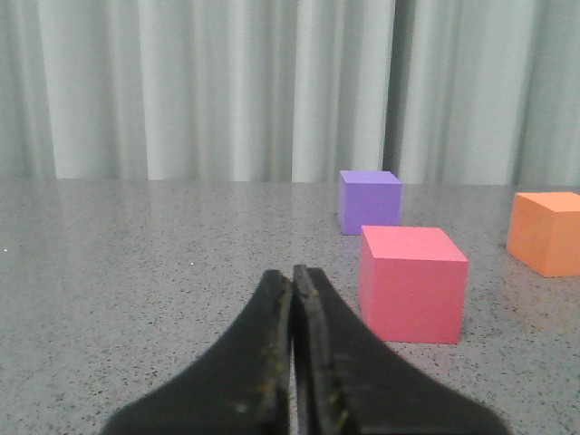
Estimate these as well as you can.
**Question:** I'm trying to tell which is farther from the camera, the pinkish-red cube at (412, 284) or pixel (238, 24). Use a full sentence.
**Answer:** Of the pinkish-red cube at (412, 284) and pixel (238, 24), the one sitting further away is pixel (238, 24).

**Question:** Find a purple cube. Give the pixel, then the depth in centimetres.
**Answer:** (369, 202), 48 cm

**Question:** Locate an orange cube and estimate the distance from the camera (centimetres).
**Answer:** (546, 232), 40 cm

